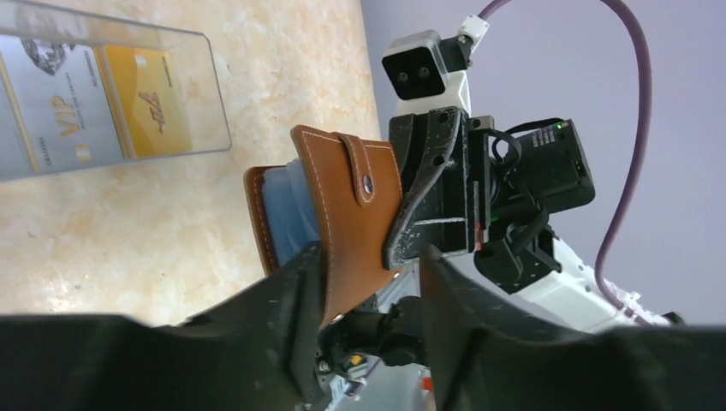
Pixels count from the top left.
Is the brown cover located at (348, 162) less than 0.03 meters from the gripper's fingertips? nope
